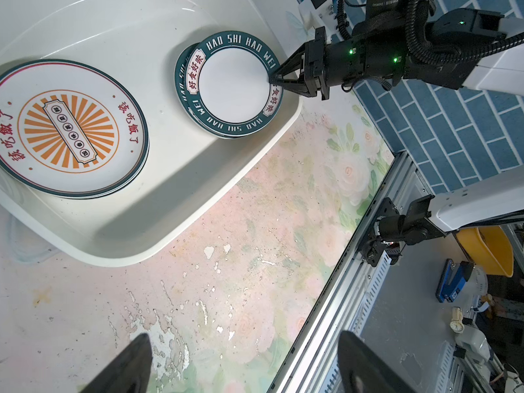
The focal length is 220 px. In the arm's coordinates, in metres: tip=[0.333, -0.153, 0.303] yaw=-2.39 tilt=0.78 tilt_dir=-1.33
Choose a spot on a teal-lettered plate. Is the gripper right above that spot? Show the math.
Teal-lettered plate: pixel (233, 100)
Going straight down, the gripper lands at: (161, 284)
Offset right in the image ≈ 0.103 m
Offset up in the image ≈ 0.309 m
Image right, in the arm's axes = (cos(yaw), sin(yaw)) = (cos(-2.39), sin(-2.39)) = (-0.731, -0.683)
Image up, in the arm's axes = (-sin(yaw), cos(yaw)) = (0.683, -0.731)
Move = offset right × image right + offset up × image up = 0.103 × (-0.731, -0.683) + 0.309 × (0.683, -0.731) = (0.136, -0.296) m
Goal = tip + move = (0.333, -0.153) + (0.136, -0.296) = (0.469, -0.449) m
Distance to move = √(0.136² + (-0.296)²) = 0.326 m
Lined up (within 0.02 m)? 0.326 ≥ 0.02, so no
